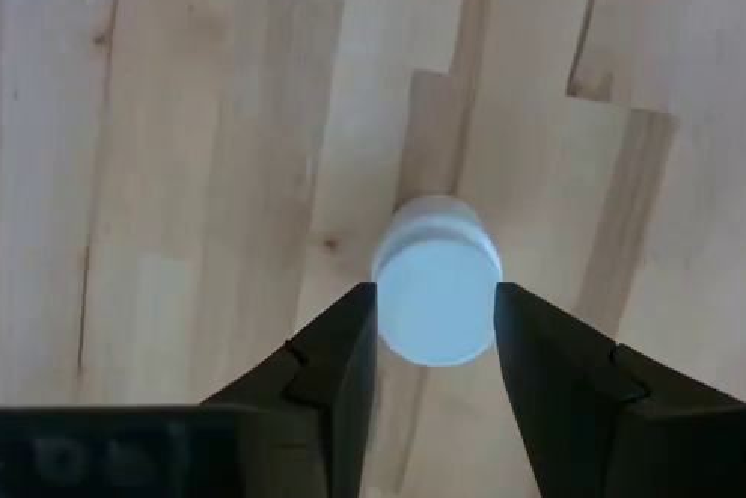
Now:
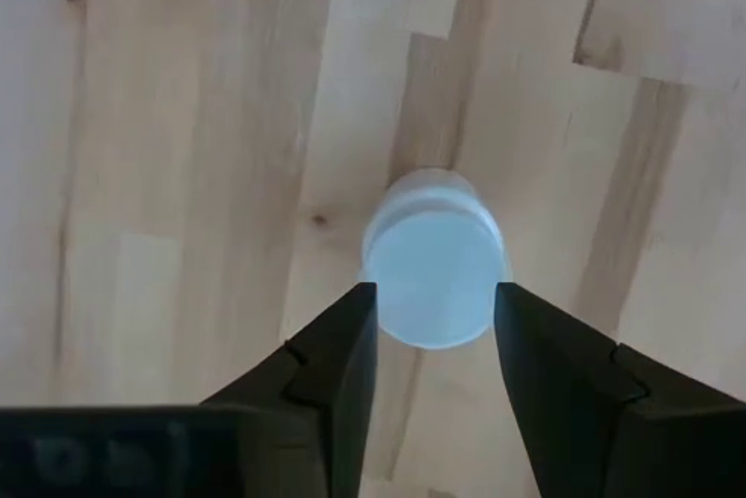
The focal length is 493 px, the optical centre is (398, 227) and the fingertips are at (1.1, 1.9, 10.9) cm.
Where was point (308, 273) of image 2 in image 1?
[318, 295]
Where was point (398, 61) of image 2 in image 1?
[402, 95]
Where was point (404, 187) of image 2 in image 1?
[411, 213]
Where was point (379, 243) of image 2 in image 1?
[386, 268]
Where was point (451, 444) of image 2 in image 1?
[456, 458]
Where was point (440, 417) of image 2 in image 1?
[445, 432]
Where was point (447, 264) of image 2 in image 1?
[449, 288]
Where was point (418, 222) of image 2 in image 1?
[423, 249]
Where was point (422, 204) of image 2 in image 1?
[427, 230]
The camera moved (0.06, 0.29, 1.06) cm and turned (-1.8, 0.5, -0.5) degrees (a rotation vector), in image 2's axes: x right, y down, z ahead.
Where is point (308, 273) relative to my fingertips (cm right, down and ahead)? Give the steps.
Same point in image 1: (318, 295)
Lens distortion: small
Without the rotation = (318, 295) rotated by (1.8, -0.5, 0.5) degrees = (313, 279)
Shift in y = 279 − 273 = 6 px, too small to triangulate
Estimated depth ≈ 19.5 cm
Right of the camera = (x − centre x) × depth ÷ focal length = (308 − 398) × 19.5 ÷ 493 = -3.6 cm
Down from the camera = (y − centre y) × depth ÷ focal length = (273 − 227) × 19.5 ÷ 493 = 1.8 cm
From the fingertips = (right, down, depth) − fingertips = (-3.6, 1.8, 19.5) − (1.1, 1.9, 10.9) = (-4.7, -0.1, 8.6) cm
Is that point where the fingertips would close? no
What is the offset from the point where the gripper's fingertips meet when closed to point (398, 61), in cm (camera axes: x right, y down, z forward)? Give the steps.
Same point in image 1: (402, 95)
Lens distortion: small, but there's too little parallax to triangulate reliably
Estimated depth ≈ 17.5 cm
Right of the camera = (x − centre x) × depth ÷ focal length = (398 − 398) × 17.5 ÷ 493 = 0.0 cm
Down from the camera = (y − centre y) × depth ÷ focal length = (61 − 227) × 17.5 ÷ 493 = -5.9 cm
From the fingertips = (right, down, depth) − fingertips = (0.0, -5.9, 17.5) − (1.1, 1.9, 10.9) = (-1.1, -7.8, 6.6) cm
Is that point where the fingertips would close? no
